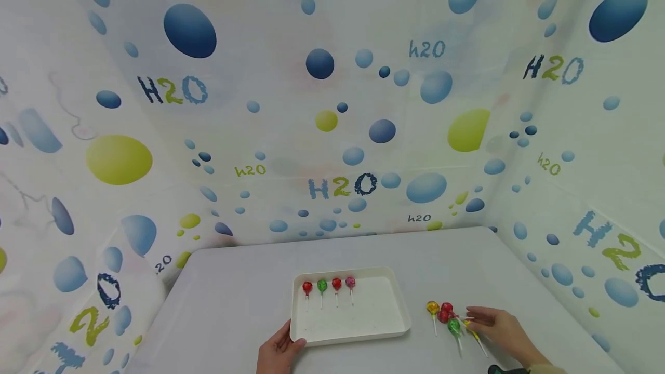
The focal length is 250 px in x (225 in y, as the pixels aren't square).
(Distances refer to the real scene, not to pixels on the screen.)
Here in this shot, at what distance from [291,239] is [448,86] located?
26.90 inches

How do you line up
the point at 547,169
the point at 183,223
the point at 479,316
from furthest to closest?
1. the point at 183,223
2. the point at 547,169
3. the point at 479,316

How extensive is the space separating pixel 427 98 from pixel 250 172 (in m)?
0.488

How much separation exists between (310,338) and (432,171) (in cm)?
56.8

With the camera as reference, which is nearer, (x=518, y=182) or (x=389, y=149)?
(x=389, y=149)

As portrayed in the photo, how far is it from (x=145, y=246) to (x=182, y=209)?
0.442ft

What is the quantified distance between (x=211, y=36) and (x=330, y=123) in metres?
0.290

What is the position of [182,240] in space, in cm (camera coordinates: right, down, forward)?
(-47.9, 18.3, 75.8)

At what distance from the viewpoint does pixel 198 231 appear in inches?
30.83

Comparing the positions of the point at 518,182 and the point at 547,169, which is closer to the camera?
the point at 547,169

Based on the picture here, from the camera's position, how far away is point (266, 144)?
61.1 centimetres

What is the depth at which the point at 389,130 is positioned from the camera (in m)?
0.626

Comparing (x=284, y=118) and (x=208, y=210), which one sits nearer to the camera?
(x=284, y=118)

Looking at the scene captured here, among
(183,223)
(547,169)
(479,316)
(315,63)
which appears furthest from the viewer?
(183,223)

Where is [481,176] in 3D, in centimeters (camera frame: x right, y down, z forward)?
(45.8, -3.4, 80.2)

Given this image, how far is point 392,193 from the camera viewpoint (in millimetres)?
761

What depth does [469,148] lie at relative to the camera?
0.660 metres

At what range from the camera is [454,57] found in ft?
1.753

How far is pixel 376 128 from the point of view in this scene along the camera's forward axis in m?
0.617

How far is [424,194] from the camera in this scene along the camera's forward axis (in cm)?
77.2

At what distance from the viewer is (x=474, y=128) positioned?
0.635 meters

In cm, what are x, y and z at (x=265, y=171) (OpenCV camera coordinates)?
(-19.9, -4.5, 66.7)

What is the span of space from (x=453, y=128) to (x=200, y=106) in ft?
1.945
